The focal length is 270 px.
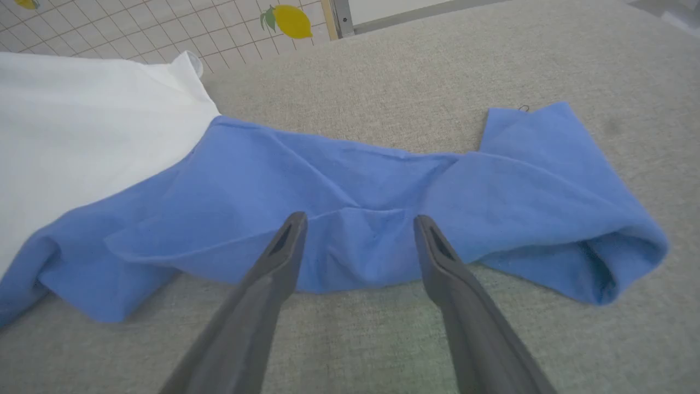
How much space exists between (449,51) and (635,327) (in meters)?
0.21

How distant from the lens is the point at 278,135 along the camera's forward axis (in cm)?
16.7

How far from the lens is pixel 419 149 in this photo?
0.530 ft

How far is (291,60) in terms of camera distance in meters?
0.26

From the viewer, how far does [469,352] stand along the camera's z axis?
62 mm

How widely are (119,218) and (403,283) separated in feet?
0.49

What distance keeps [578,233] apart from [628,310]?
0.04 metres

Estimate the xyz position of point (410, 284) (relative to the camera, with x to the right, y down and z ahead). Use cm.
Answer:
(2.6, 3.9, 11.9)

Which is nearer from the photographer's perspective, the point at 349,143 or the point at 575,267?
the point at 575,267

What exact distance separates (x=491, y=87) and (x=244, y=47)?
668mm

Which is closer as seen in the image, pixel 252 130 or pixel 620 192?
pixel 620 192

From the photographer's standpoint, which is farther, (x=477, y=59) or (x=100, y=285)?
(x=477, y=59)

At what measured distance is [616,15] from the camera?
0.23 meters

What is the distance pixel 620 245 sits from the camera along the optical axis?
10.1 centimetres

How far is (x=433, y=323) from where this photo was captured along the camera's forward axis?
0.361ft

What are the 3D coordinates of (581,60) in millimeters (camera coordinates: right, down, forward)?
(168, -99, 190)

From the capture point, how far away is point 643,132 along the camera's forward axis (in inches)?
5.79

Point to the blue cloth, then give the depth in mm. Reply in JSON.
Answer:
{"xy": [360, 241], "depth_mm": 123}
